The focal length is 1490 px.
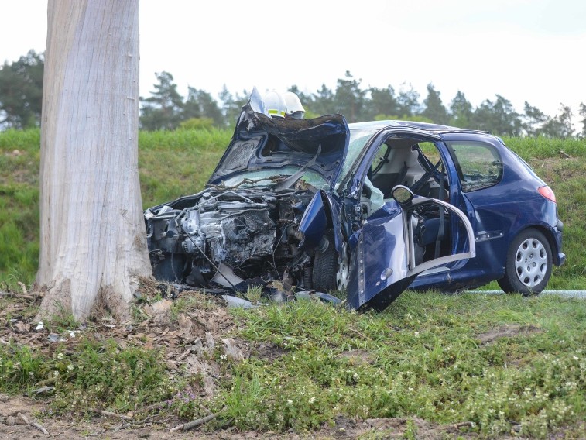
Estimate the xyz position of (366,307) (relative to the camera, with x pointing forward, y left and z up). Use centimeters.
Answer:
(1268, -63, -75)

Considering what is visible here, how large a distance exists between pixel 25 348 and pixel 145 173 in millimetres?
21859

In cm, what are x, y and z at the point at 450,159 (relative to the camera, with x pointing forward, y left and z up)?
(1508, -160, 61)

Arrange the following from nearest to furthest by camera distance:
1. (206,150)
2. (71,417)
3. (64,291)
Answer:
(71,417), (64,291), (206,150)

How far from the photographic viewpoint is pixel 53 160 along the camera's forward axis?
12.2 metres

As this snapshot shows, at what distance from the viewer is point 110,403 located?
9.66 metres

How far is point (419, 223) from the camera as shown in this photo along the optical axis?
48.0 ft

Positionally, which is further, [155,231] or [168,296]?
[155,231]

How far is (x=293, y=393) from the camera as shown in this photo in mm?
9360

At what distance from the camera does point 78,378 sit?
9893mm

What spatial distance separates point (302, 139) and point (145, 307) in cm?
349

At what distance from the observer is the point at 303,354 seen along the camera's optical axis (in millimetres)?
10672

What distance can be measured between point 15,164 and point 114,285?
69.9 ft

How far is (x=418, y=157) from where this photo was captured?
54.9ft

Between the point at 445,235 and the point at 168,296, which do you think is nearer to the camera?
the point at 168,296

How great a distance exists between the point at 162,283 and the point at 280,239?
4.61 ft

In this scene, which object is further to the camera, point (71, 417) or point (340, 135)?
point (340, 135)

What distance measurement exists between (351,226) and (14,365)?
436 centimetres

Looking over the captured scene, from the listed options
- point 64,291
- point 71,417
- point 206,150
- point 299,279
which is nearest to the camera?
point 71,417

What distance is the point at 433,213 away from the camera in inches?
594

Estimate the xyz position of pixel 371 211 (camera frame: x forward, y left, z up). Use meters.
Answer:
(14.43, -0.77, 0.09)

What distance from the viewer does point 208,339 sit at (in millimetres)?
10919

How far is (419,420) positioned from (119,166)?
4436mm
